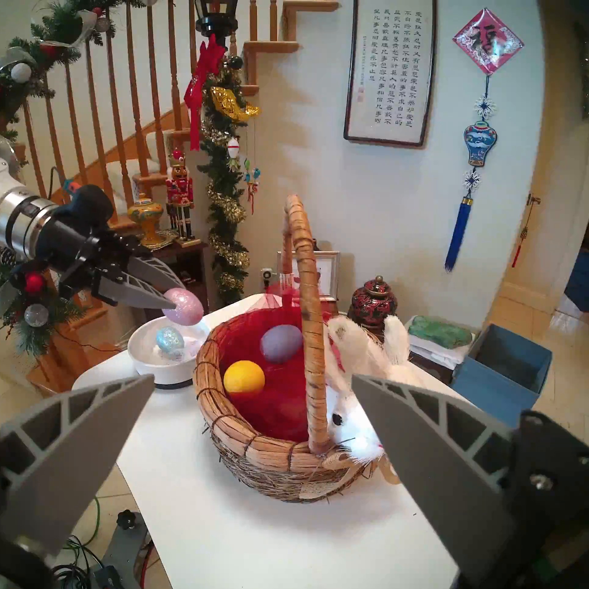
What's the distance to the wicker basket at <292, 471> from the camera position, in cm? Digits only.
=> 22.8
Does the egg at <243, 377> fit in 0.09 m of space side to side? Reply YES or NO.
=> YES
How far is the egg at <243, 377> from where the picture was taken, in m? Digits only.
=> 0.285
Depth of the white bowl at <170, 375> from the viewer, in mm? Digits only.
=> 426
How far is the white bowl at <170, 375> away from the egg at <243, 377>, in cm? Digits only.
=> 18.2
